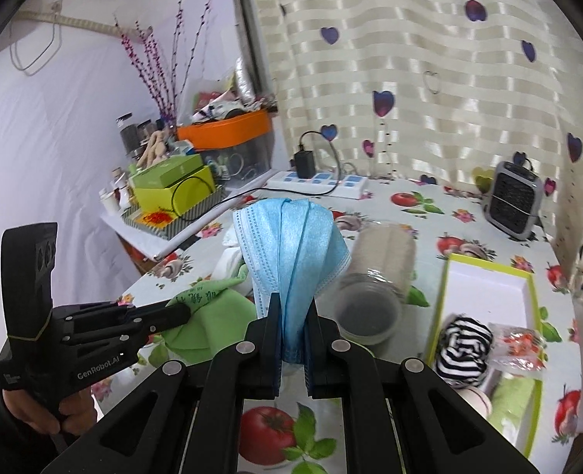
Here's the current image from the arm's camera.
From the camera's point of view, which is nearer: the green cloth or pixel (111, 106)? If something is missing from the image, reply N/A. The green cloth.
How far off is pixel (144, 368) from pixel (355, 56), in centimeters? 72.1 centimetres.
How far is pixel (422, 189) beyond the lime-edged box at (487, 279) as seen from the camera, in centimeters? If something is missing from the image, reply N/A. 25.7 centimetres.
